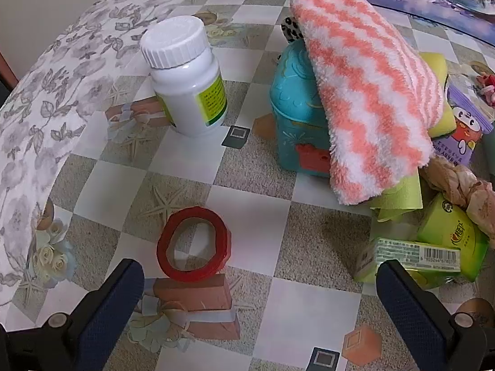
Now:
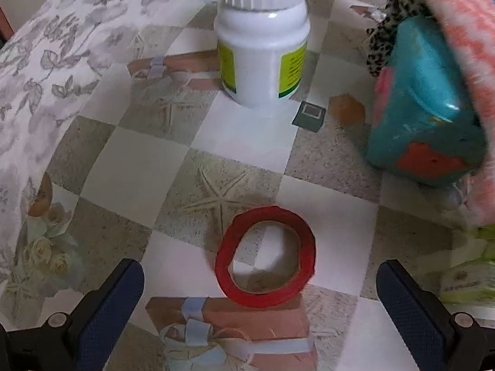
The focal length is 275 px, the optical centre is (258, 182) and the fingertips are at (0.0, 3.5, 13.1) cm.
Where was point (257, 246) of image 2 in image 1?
[191, 239]
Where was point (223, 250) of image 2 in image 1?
[162, 241]
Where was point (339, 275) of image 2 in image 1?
[256, 259]
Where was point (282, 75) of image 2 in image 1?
[204, 109]
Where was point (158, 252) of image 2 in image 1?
[125, 248]
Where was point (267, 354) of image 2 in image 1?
[200, 322]
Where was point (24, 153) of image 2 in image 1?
[32, 185]
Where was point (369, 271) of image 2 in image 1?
[281, 256]
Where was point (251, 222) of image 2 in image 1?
[181, 219]
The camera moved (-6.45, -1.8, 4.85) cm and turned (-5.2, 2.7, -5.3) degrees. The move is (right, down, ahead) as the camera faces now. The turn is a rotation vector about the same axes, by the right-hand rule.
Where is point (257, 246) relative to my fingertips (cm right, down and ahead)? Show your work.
In image 1: (191, 239)
Lens distortion: small
With the camera's turn undone = (191, 239) rotated by (5.2, -2.7, 5.3) degrees = (174, 207)
Shift in x = 174 - 257 = -83 px
Pixels from centre = 174 - 258 = -84 px
Depth = (focal length * move right - pixels from centre * move ahead) / shift = (275 * (-6.45) - (-84) * 4.85) / (-83) = (-1773.75 - (-407.4)) / (-83) = -1366.35 / (-83) = 16.5 cm
Right of the camera = (x - centre x) * depth / focal length = (257 - 258) * 16.5 / 275 = -0.1 cm
Down from the camera = (y - centre y) * depth / focal length = (246 - 182) * 16.5 / 275 = 3.8 cm
Offset = (right, down, depth) - fingertips = (-0.1, 3.8, 16.5) - (0.0, 3.5, 13.1) = (-0.1, 0.3, 3.4) cm
Would the fingertips close on that exact spot? no
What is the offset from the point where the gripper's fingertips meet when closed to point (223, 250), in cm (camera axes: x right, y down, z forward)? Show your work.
In image 1: (162, 241)
Lens distortion: too large to triangulate
Estimated depth ≈ 14.3 cm
Right of the camera = (x - centre x) * depth / focal length = (223 - 258) * 14.3 / 275 = -1.8 cm
Down from the camera = (y - centre y) * depth / focal length = (250 - 182) * 14.3 / 275 = 3.5 cm
Offset = (right, down, depth) - fingertips = (-1.8, 3.5, 14.3) - (0.0, 3.5, 13.1) = (-1.8, 0.0, 1.2) cm
Would the fingertips close on that exact spot? maybe
